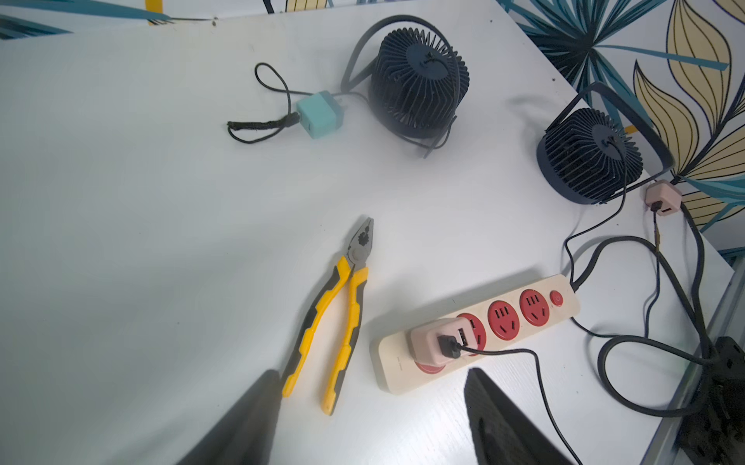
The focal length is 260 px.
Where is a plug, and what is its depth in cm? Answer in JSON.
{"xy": [435, 340], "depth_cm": 19.5}
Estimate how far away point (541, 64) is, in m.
0.543
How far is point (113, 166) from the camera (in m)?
0.255
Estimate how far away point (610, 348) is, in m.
0.302
